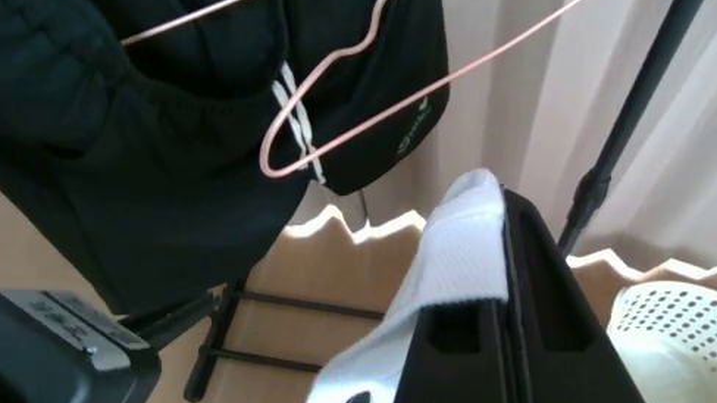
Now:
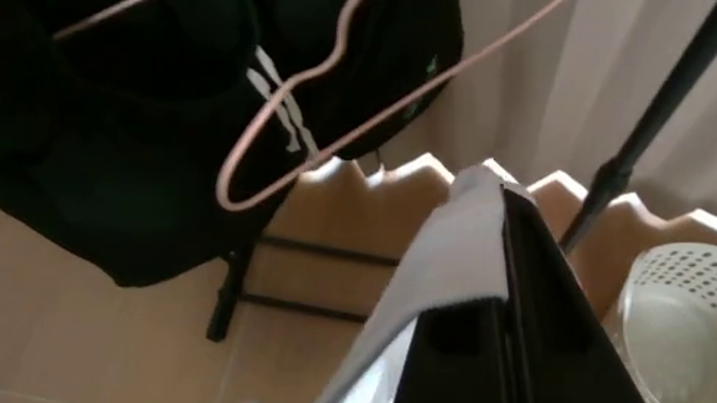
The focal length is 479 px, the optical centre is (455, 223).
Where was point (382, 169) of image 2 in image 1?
[368, 225]
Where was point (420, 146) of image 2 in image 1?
[406, 201]
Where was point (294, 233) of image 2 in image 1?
[278, 288]
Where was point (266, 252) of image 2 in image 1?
[250, 307]
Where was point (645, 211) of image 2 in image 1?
[622, 265]
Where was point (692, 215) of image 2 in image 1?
[666, 265]
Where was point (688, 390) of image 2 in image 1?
out of view
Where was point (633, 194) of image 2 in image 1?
[610, 251]
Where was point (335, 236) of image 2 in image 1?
[321, 291]
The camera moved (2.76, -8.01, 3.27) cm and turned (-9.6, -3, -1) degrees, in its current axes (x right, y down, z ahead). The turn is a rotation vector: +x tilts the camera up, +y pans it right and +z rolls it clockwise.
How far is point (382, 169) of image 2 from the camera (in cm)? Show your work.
Match in image 1: (368, 225)
Lens distortion: small
With the camera's turn undone = (368, 225) rotated by (9.6, 3, 1) degrees = (393, 143)
Disparity in y = 143 - 169 = -26 px
Pixels from centre = 143 - 223 = -80 px
Depth = (focal length * move down - pixels from centre * move ahead) / disparity = (479 * (-8.01) - (-80) * 3.27) / (-26) = (-3836.79 - (-261.6)) / (-26) = -3575.19 / (-26) = 137.5 cm
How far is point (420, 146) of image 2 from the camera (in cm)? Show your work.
Match in image 1: (406, 201)
Lens distortion: small
With the camera's turn undone = (406, 201) rotated by (9.6, 3, 1) degrees = (432, 119)
Disparity in y = 119 - 146 = -27 px
Pixels from centre = 119 - 223 = -104 px
Depth = (focal length * move down - pixels from centre * move ahead) / disparity = (479 * (-8.01) - (-104) * 3.27) / (-27) = (-3836.79 - (-340.08)) / (-27) = -3496.71 / (-27) = 129.5 cm
